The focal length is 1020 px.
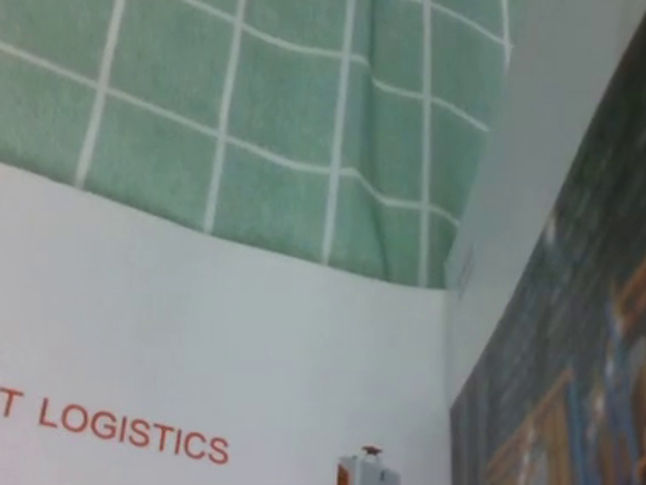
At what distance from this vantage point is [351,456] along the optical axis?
1.001 feet

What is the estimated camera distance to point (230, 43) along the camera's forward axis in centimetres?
37.0

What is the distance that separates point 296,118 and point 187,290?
91 mm

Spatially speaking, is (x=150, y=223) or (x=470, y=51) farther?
(x=470, y=51)

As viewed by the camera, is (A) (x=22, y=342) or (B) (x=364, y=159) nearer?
(A) (x=22, y=342)

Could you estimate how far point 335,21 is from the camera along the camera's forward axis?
1.321 ft

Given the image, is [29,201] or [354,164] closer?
[29,201]

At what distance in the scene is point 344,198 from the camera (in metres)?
0.362

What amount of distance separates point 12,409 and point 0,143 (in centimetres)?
8.4

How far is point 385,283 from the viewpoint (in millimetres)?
347

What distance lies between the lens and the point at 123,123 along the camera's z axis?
0.330 metres

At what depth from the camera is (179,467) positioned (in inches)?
10.93

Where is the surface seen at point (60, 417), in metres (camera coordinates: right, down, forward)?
(-0.069, 0.046, 0.268)

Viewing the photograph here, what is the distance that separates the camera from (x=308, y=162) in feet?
1.187

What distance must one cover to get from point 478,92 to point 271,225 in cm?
13.3

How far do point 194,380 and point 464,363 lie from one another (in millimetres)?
78

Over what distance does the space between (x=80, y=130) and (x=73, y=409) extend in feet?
0.307

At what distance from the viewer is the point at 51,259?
290mm

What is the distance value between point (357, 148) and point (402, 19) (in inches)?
3.06

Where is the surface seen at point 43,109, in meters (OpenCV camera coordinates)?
(-0.086, -0.041, 0.316)

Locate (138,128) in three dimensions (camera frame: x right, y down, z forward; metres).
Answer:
(-0.060, -0.037, 0.331)
